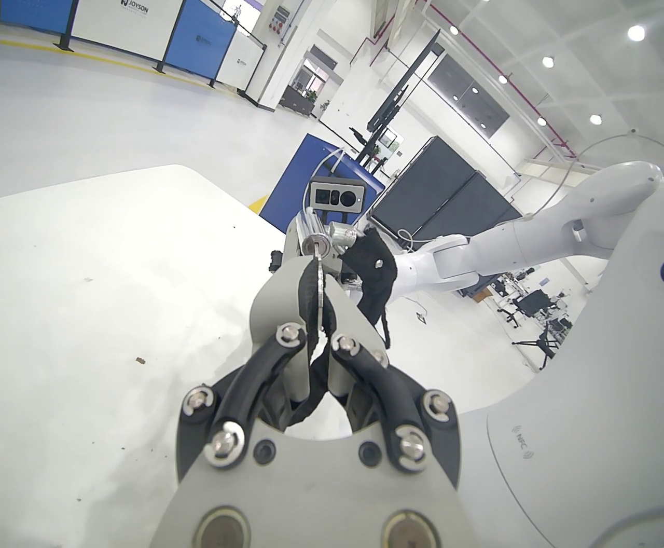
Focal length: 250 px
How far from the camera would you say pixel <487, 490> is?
Maybe 10.4 in.
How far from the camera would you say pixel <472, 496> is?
Maybe 10.7 in.
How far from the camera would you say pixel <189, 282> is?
Maybe 16.1 in.
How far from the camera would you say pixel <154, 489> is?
Maybe 8.4 in.
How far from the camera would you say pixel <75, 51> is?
Maybe 86.3 in.
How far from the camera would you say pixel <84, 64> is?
Maybe 83.1 in.
